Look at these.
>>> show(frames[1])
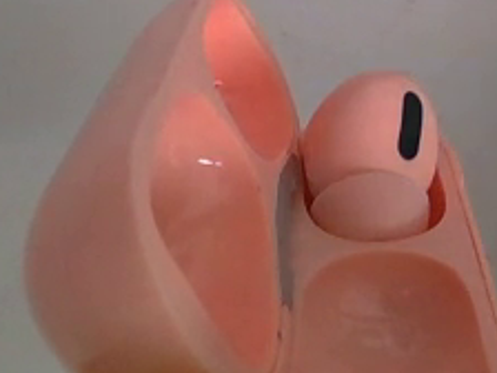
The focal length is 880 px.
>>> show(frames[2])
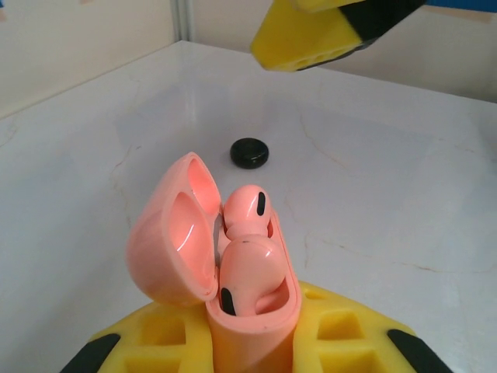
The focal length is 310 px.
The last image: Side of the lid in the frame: left.
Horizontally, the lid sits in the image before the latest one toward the left.
